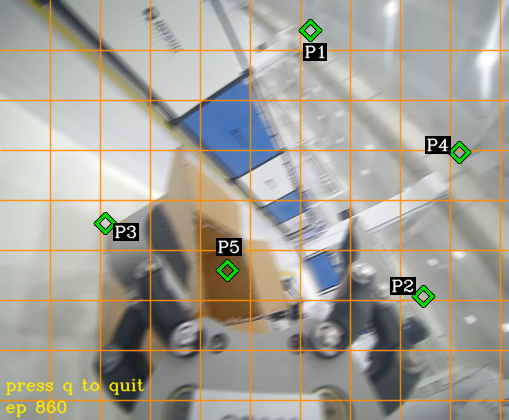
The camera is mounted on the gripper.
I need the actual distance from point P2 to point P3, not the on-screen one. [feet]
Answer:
35.5 feet
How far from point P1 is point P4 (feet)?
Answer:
29.1 feet
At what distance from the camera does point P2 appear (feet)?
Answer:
24.8 feet
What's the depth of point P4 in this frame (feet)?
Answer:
20.1 feet
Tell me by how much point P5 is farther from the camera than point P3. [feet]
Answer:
0.6 feet
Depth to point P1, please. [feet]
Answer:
29.9 feet
